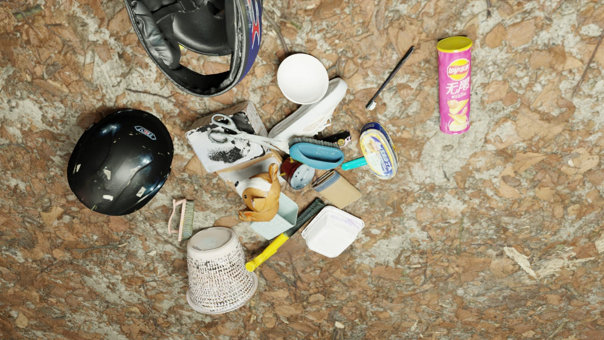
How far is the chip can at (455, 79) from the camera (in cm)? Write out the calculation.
Opposite edges: (454, 36), (454, 134)
Actual size across the line of sight ≈ 21.9 cm
Apparent size = 134 − 36 = 98 px
Focal length ≈ 430 px
Depth = focal length × actual size ÷ apparent size = 430 × 21.9 ÷ 98 = 96.1 cm
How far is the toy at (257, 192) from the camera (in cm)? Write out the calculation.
Opposite edges: (270, 164), (270, 221)
Actual size across the line of sight ≈ 14.1 cm
Apparent size = 221 − 164 = 57 px
Depth = focal length × actual size ÷ apparent size = 430 × 14.1 ÷ 57 = 106.4 cm
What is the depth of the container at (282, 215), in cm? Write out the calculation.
Opposite edges: (260, 235), (294, 202)
Actual size across the line of sight ≈ 13.7 cm
Apparent size = √((294 − 260)² + (235 − 202)²) = 47 px
Depth = focal length × actual size ÷ apparent size = 430 × 13.7 ÷ 47 = 125.3 cm
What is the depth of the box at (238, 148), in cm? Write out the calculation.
Opposite edges: (196, 120), (234, 190)
Actual size across the line of sight ≈ 20.9 cm
Apparent size = √((234 − 196)² + (190 − 120)²) = 80 px
Depth = focal length × actual size ÷ apparent size = 430 × 20.9 ÷ 80 = 112.3 cm
